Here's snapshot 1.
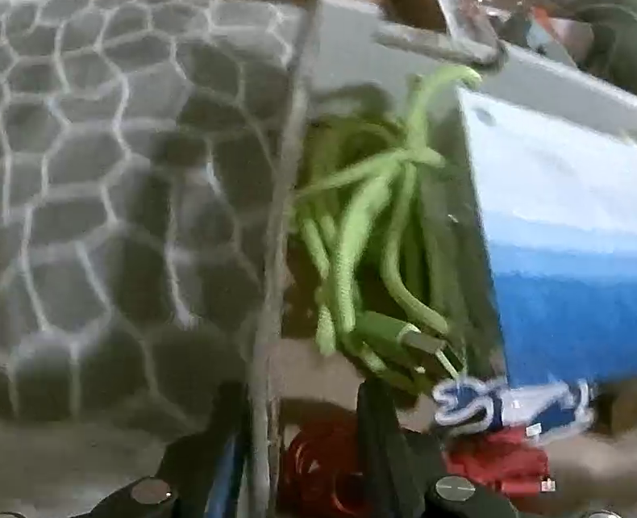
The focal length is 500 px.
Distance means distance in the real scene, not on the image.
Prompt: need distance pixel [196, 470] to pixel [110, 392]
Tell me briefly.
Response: About 0.082 m, straight-line.

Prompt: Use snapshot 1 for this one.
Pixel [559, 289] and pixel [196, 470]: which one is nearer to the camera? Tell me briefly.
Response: That would be pixel [196, 470].

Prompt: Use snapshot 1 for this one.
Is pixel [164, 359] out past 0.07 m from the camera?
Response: yes

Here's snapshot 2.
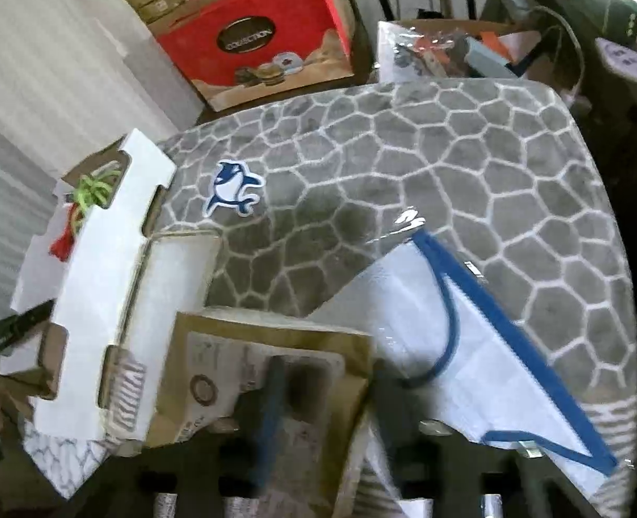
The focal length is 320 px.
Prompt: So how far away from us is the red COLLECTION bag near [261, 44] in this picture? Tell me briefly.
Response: Roughly 0.499 m from the viewpoint.

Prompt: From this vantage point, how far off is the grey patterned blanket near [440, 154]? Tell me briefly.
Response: The depth is 0.194 m.

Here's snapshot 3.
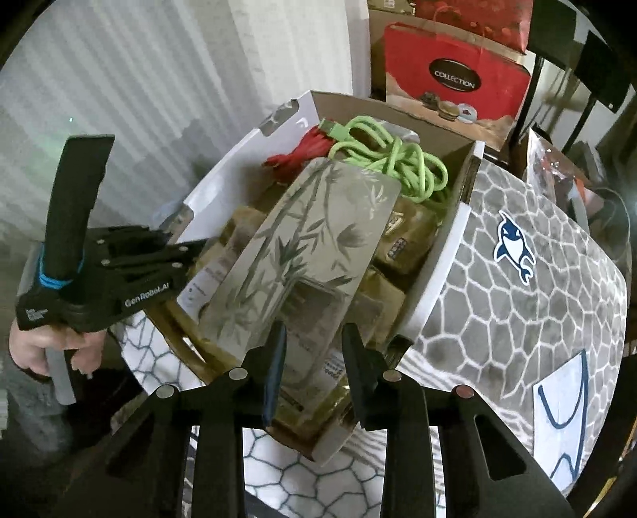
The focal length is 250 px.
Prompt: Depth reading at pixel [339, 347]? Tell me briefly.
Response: About 0.122 m.

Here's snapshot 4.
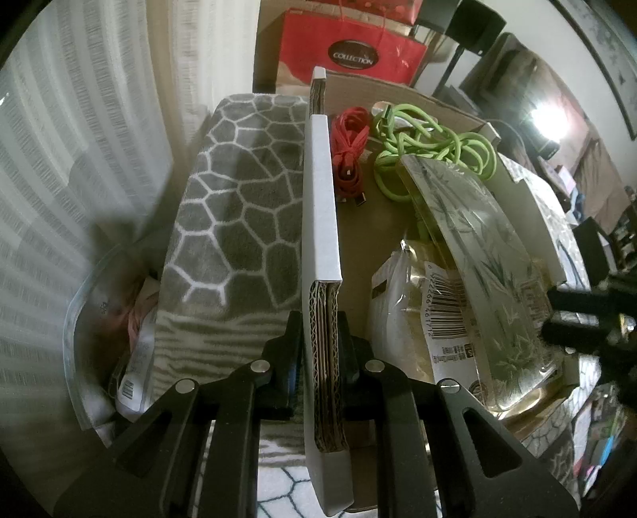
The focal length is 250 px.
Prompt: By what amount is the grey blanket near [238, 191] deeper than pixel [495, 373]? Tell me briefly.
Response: By about 0.086 m.

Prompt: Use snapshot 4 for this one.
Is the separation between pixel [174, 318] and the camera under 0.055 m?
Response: no

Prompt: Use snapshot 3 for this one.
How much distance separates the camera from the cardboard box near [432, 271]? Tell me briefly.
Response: About 0.118 m from the camera.

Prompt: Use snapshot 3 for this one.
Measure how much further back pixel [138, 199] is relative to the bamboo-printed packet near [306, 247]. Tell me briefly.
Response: It's 0.246 m farther away.

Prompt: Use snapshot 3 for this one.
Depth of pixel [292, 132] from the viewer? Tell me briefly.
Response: I'd say 0.220 m.

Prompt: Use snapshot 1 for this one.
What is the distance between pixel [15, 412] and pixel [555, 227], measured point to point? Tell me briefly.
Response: My estimate is 0.183 m.

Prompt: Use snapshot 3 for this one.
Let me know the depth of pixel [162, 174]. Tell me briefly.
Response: The camera is 0.395 m from pixel [162, 174].

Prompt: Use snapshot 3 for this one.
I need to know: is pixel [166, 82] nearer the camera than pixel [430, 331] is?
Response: no

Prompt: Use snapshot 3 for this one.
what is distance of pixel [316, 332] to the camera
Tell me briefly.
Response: Around 0.127 m.

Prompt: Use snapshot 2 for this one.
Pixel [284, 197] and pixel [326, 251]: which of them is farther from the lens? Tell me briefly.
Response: Pixel [284, 197], by depth.

